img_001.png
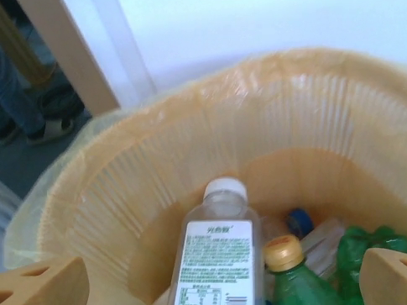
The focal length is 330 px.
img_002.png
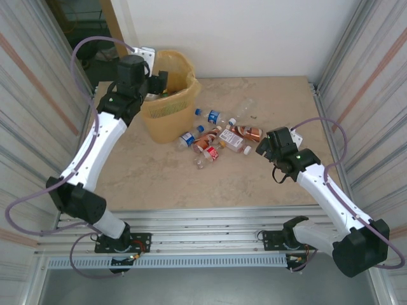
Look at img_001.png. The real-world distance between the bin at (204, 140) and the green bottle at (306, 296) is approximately 142 mm.
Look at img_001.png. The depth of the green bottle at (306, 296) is 244 mm.
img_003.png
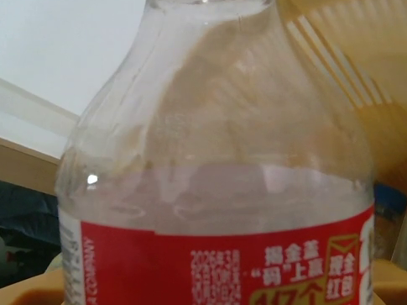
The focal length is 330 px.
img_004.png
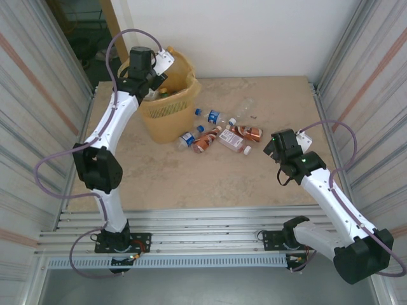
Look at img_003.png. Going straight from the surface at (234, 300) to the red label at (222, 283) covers 3 mm.
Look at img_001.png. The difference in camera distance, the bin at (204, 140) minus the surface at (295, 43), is -176 mm.
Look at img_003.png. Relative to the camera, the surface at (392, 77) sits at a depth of 158 mm.
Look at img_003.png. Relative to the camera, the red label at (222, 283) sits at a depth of 52 mm.
